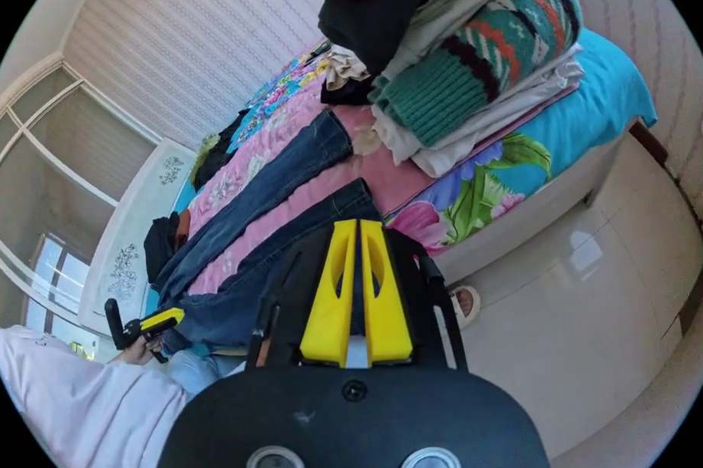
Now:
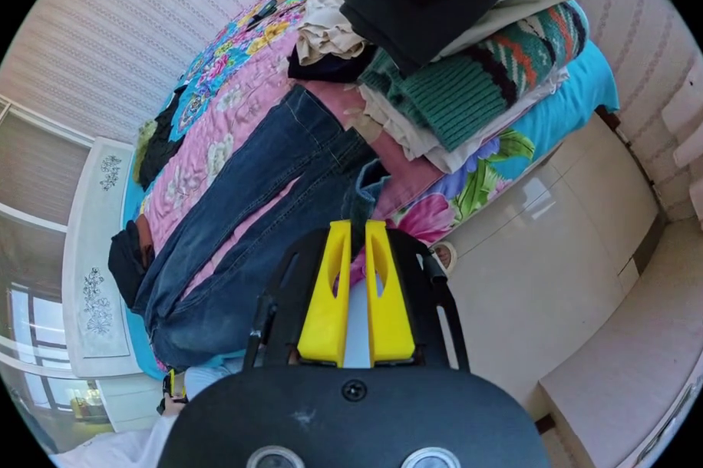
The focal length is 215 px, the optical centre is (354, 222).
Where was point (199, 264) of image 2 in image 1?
[214, 254]
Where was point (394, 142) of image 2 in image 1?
[386, 149]
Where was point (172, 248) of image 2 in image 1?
[199, 239]
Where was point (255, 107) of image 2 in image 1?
[292, 127]
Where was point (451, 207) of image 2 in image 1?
[443, 220]
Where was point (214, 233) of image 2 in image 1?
[232, 229]
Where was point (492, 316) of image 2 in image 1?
[510, 380]
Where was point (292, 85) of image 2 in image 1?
[323, 109]
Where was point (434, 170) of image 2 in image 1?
[423, 176]
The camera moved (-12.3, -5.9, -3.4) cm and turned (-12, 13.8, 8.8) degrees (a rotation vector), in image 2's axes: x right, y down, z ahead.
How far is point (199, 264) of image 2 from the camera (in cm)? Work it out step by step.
In image 1: (214, 254)
Lens distortion: too large to triangulate
Depth by eye ≈ 55.5 cm
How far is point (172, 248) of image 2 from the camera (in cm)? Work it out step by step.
In image 1: (199, 239)
Lens distortion: too large to triangulate
Depth by eye ≈ 63.6 cm
